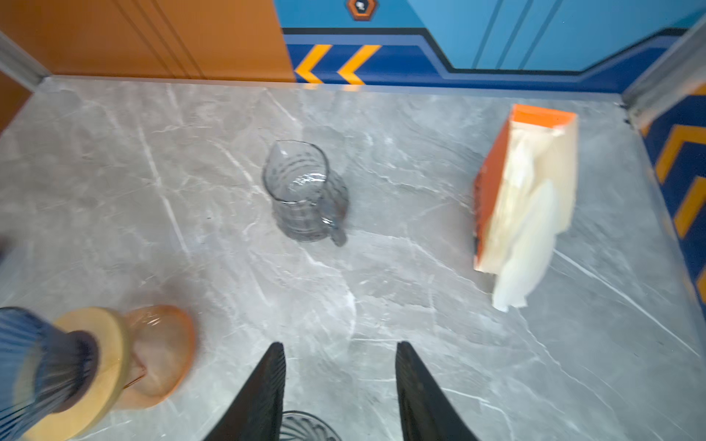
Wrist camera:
### Tell me how far into the scene the point at (59, 416) sits, measured from the camera.
approx. 20.5 cm

### closest to cam between the point at (495, 69) and the point at (385, 306)?
the point at (385, 306)

### Depth reading at the point at (536, 86)?
approx. 42.7 cm

### What is the Euclidean distance between the point at (88, 380) and the point at (392, 359)?
approx. 28.7 cm

### distance from camera to the point at (392, 359)?
approx. 28.7 cm

### Work out how far the point at (88, 380) is from the camera's viewpoint.
approx. 21.2 cm

